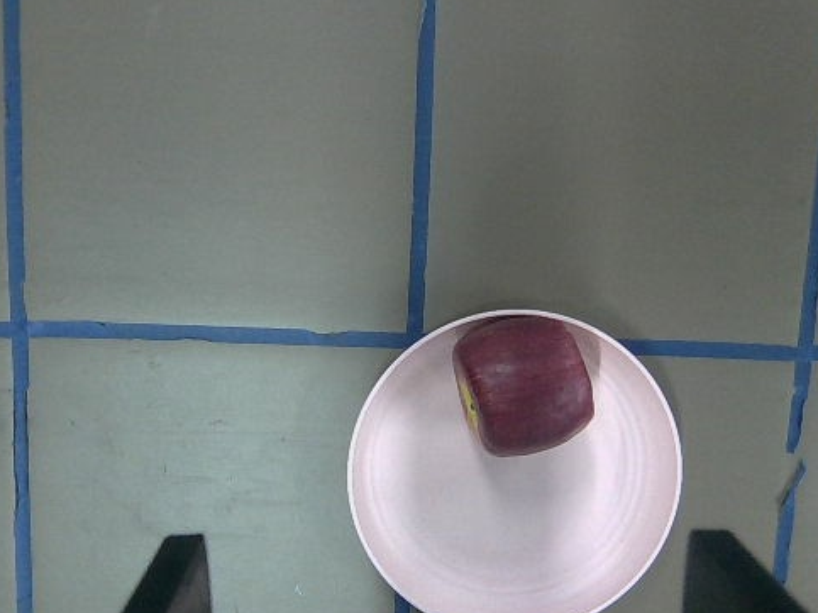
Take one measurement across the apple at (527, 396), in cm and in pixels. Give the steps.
Actual span: about 7.4 cm
Edge pixels: (505, 318), (542, 450)
Apparent span = sqrt((542 - 505)^2 + (450 - 318)^2) = 137 px
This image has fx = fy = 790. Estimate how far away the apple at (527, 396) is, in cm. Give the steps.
Distance = focal length * actual span / apparent span = 790 * 7.4 / 137 = 42.7 cm
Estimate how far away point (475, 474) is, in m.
0.49
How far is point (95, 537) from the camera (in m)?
0.50
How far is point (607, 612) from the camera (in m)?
0.51
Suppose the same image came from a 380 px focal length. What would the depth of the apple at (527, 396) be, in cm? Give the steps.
Distance = focal length * actual span / apparent span = 380 * 7.4 / 137 = 20.5 cm
